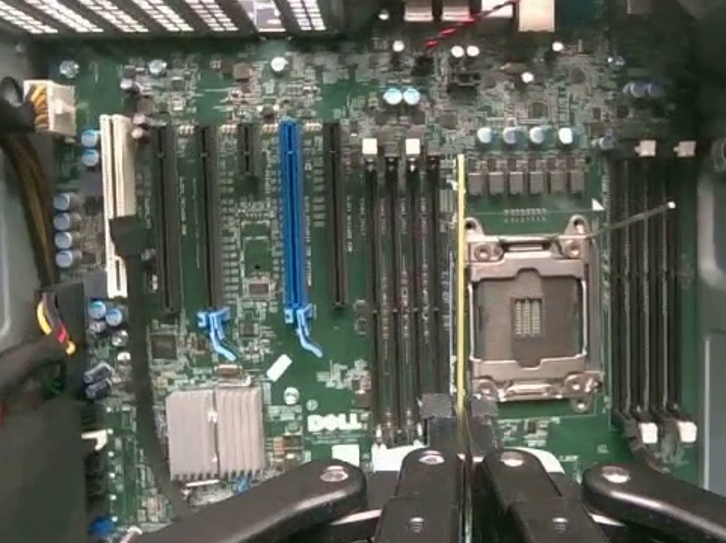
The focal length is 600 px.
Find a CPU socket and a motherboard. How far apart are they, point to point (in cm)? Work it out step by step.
CPU socket: at (536, 312), depth ≈ 30.3 cm
Motherboard: at (252, 267), depth ≈ 29.4 cm
Gap in the image plane ≈ 14.4 cm
Depth gap = 30.3 - 29.4 = 0.9 cm
Distance = sqrt(gap in the image plane^2 + depth gap^2) = sqrt(14.4^2 + 0.9^2) = 14.4 cm
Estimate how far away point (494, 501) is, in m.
0.100
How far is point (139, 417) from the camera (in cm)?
29.0
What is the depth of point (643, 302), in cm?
30.9
